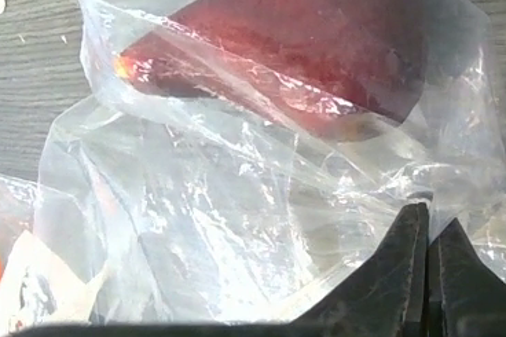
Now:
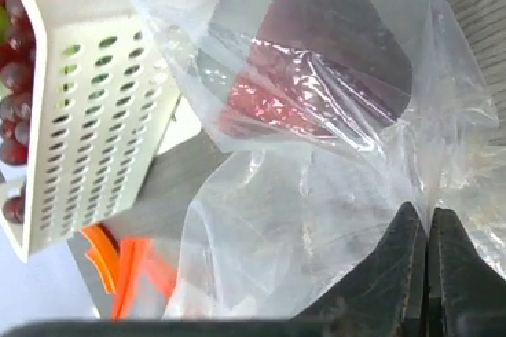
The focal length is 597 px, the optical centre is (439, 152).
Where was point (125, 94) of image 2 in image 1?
out of view
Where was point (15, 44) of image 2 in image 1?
out of view
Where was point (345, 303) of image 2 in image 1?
on the gripper
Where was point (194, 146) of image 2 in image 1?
out of view
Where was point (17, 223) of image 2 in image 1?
out of view
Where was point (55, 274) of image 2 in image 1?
out of view
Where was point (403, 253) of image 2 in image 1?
on the gripper
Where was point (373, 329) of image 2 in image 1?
on the gripper
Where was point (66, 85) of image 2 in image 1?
out of view
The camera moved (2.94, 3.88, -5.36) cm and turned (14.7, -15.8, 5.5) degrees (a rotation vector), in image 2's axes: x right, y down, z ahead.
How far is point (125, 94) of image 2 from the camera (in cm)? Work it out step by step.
Match in image 1: out of view, so can't triangulate
Depth ~ 30.7 cm
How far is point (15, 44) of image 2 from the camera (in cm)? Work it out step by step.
Match in image 1: out of view, so can't triangulate
Depth ~ 39.5 cm
